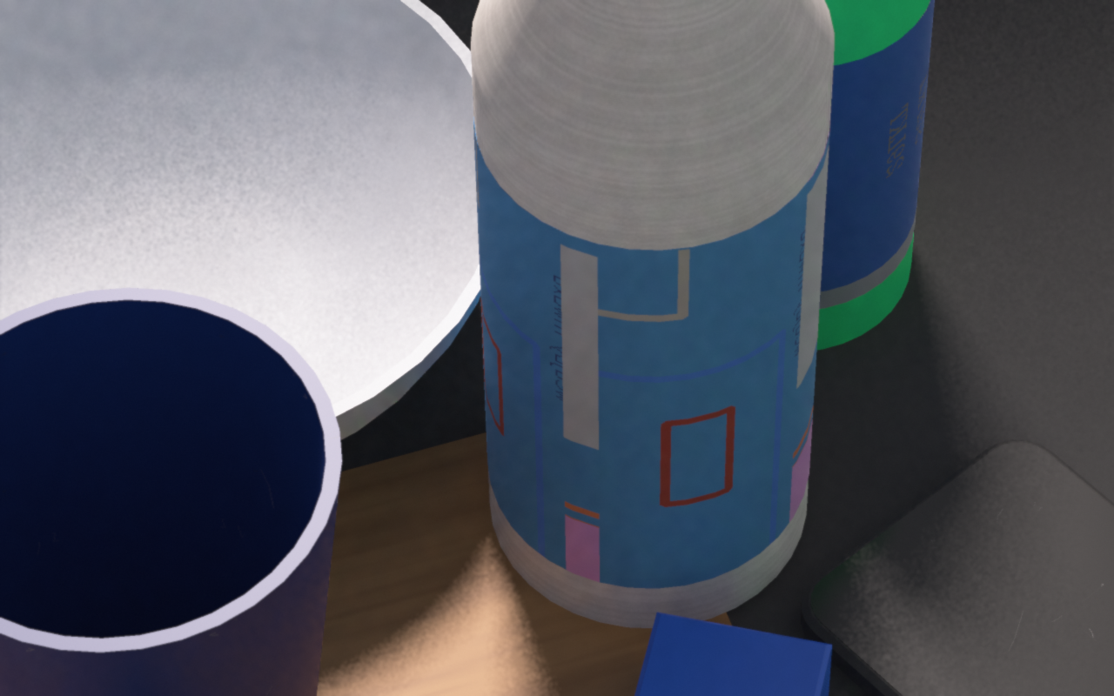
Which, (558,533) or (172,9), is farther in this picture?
(172,9)

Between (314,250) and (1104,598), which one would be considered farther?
(314,250)

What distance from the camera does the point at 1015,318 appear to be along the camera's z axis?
0.946 m

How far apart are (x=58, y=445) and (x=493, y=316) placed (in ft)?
0.298

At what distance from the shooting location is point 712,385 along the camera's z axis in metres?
0.827

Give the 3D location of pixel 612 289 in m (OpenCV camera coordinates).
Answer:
(0.011, -0.011, 0.801)

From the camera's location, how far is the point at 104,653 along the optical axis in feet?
2.482

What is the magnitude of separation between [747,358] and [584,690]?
95 mm

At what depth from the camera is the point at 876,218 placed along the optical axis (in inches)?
35.93

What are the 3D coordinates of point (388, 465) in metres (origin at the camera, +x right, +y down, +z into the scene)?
(-0.037, 0.026, 0.918)

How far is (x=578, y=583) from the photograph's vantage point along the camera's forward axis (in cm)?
88.4

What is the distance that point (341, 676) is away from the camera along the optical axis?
34.80 inches

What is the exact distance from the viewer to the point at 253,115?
0.965 m

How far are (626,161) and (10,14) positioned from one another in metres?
0.229

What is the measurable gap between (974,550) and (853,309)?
69mm

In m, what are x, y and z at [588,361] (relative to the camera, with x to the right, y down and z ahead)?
(0.006, 0.003, 0.822)

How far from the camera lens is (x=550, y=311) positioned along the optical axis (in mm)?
815

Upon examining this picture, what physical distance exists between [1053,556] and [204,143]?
222 mm

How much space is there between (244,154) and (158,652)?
9.03 inches

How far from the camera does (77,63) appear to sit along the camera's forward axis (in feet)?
3.155
